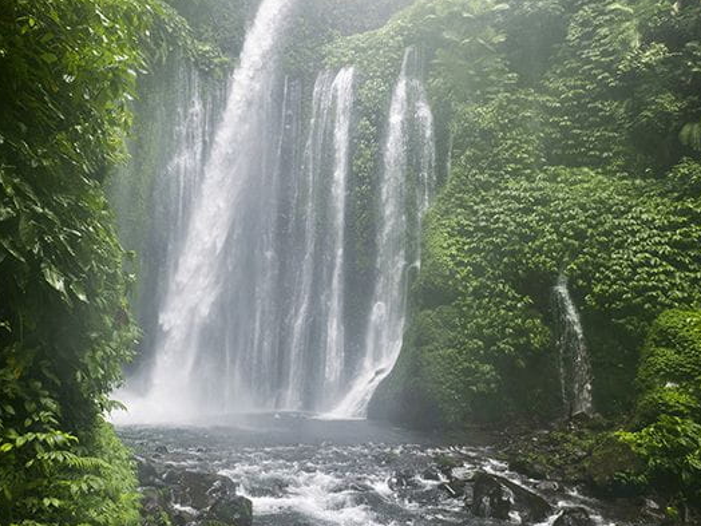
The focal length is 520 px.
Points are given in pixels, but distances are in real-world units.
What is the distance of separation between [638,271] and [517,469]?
15.1 feet

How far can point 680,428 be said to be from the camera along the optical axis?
770 cm

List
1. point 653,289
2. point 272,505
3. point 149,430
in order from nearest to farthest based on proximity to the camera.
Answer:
point 272,505 → point 653,289 → point 149,430

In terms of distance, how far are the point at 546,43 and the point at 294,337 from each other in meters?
11.6

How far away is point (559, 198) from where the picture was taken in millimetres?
12541

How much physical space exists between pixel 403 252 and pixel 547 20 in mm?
7742

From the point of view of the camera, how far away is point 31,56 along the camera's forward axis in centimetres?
250

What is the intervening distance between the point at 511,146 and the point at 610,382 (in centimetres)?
665

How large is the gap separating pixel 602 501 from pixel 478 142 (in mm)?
9928

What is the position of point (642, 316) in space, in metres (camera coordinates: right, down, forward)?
(5.38, 0.99, 10.24)

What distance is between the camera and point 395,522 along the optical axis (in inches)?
260

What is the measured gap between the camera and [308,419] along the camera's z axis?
554 inches

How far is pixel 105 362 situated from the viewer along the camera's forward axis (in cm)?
347

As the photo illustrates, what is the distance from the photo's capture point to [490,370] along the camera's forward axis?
11831mm

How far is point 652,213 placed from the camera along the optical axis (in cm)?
1117

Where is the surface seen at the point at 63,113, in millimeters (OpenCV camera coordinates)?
(-1694, -885, 2955)

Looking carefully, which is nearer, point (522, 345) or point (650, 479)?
point (650, 479)

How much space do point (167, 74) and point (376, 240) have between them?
9241 millimetres

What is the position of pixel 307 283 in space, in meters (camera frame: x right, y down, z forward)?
(-1.52, 0.68, 17.93)

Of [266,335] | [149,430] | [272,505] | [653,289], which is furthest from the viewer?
[266,335]

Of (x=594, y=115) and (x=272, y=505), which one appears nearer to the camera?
(x=272, y=505)

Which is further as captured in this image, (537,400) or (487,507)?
(537,400)

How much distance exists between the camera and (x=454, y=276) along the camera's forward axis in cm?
1307
